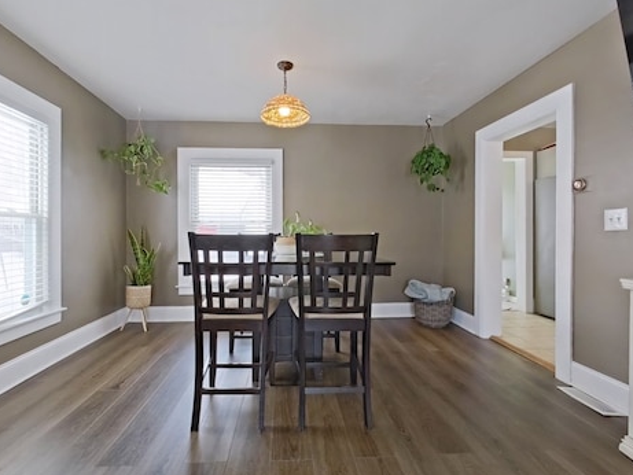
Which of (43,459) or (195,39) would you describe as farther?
(195,39)

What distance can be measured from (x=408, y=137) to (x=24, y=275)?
14.0 ft

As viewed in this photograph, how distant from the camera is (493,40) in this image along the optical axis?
2591mm

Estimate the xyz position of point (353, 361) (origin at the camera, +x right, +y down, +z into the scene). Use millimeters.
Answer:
(234, 808, 2327)

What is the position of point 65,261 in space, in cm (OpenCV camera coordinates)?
(-224, 21, 305)

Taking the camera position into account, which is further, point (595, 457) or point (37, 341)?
point (37, 341)

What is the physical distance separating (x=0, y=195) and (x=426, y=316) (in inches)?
160

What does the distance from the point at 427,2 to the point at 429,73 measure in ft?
3.42

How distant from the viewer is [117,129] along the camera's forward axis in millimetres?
4055

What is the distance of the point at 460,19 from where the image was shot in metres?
2.32

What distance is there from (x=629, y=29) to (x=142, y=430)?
11.2 ft

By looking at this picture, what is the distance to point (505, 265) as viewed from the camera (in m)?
5.34

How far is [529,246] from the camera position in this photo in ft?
16.4

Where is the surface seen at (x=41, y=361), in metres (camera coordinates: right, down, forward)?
(-2.16, 0.98, 2.69)

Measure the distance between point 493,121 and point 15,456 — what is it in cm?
430

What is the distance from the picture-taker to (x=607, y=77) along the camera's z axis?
7.54ft

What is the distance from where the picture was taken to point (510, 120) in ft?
10.7

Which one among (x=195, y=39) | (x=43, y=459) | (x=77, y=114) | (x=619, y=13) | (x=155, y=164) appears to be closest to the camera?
(x=43, y=459)

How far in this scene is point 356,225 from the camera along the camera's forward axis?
4.62m

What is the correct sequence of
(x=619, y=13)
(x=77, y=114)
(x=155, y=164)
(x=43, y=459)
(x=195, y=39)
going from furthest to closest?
(x=155, y=164) → (x=77, y=114) → (x=195, y=39) → (x=619, y=13) → (x=43, y=459)

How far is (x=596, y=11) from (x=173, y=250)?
437 cm

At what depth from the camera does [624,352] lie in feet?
7.34

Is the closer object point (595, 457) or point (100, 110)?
point (595, 457)
